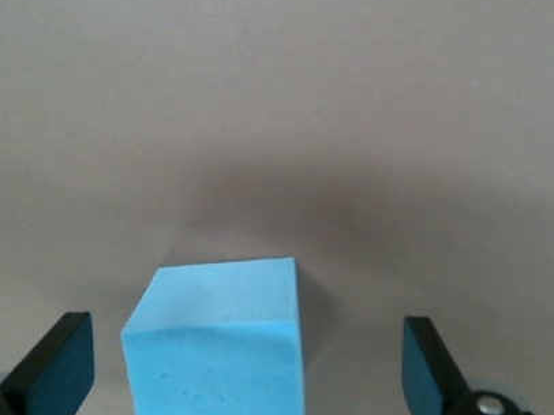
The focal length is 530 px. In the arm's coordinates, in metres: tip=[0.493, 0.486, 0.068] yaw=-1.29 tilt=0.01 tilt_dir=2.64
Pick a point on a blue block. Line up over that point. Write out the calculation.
Blue block: at (216, 359)
Where the gripper would land: (263, 248)
Offset right in the picture ≈ -0.014 m
Offset up in the picture ≈ -0.018 m
Picture right, in the arm's axes = (cos(yaw), sin(yaw)) = (cos(-1.29), sin(-1.29)) = (0.277, -0.961)
Picture up, in the arm's axes = (-sin(yaw), cos(yaw)) = (0.961, 0.277)
Move = offset right * picture right + offset up * picture up = -0.014 * (0.277, -0.961) + (-0.018) * (0.961, 0.277) = (-0.021, 0.008) m
Goal = tip + move = (0.493, 0.486) + (-0.021, 0.008) = (0.472, 0.494) m
Length of the move = sqrt((-0.021)^2 + 0.008^2) = 0.022 m
Lined up already (within 0.02 m)? 0.022 >= 0.02, so no
